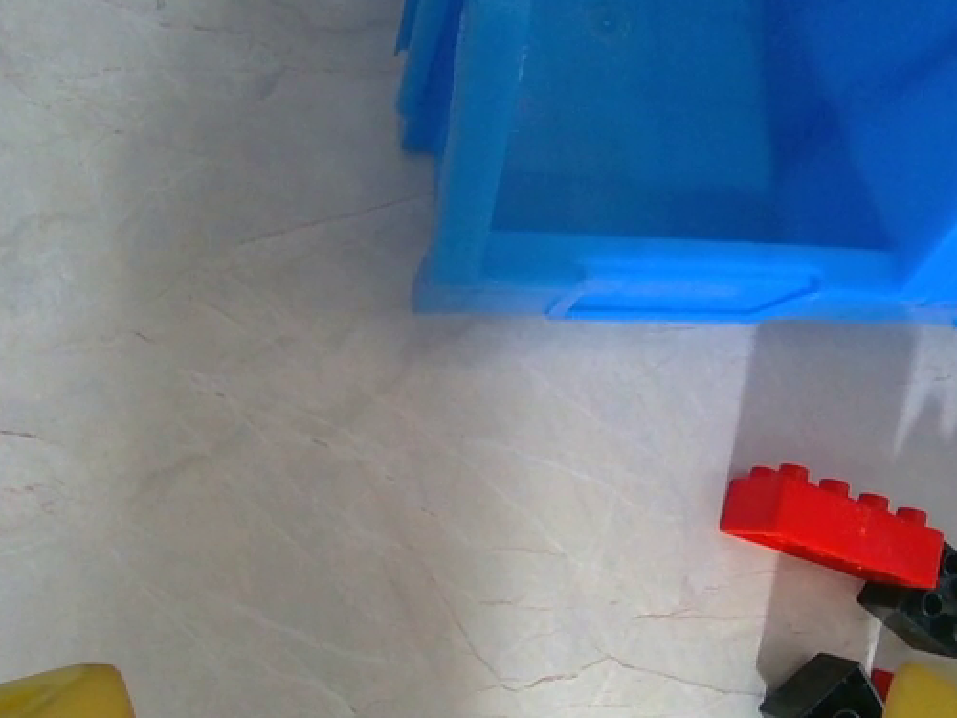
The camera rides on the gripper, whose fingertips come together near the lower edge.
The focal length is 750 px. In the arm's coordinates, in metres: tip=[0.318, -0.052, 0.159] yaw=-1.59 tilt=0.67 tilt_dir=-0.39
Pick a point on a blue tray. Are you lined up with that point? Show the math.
Blue tray: at (667, 140)
Where the gripper would land if it went straight down: (375, 611)
Offset right in the image ≈ 0.098 m
Offset up in the image ≈ 0.160 m
Image right, in the arm's axes = (cos(yaw), sin(yaw)) = (cos(-1.59), sin(-1.59)) = (-0.019, -1.000)
Image up, in the arm's axes = (-sin(yaw), cos(yaw)) = (1.000, -0.019)
Move = offset right × image right + offset up × image up = 0.098 × (-0.019, -1.000) + 0.160 × (1.000, -0.019) = (0.158, -0.101) m
Goal = tip + move = (0.318, -0.052) + (0.158, -0.101) = (0.476, -0.153) m
Distance to move = √(0.158² + (-0.101)²) = 0.188 m
Lined up (within 0.02 m)? 0.188 ≥ 0.02, so no
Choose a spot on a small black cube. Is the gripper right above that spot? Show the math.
Small black cube: at (823, 715)
Where the gripper would land if it went straight down: (375, 611)
Offset right in the image ≈ 0.139 m
Offset up in the image ≈ -0.035 m
Image right, in the arm's axes = (cos(yaw), sin(yaw)) = (cos(-1.59), sin(-1.59)) = (-0.019, -1.000)
Image up, in the arm's axes = (-sin(yaw), cos(yaw)) = (1.000, -0.019)
Move = offset right × image right + offset up × image up = 0.139 × (-0.019, -1.000) + (-0.035) × (1.000, -0.019) = (-0.038, -0.138) m
Goal = tip + move = (0.318, -0.052) + (-0.038, -0.138) = (0.280, -0.190) m
Distance to move = √((-0.038)² + (-0.138)²) = 0.143 m
Lined up (within 0.02 m)? 0.143 ≥ 0.02, so no
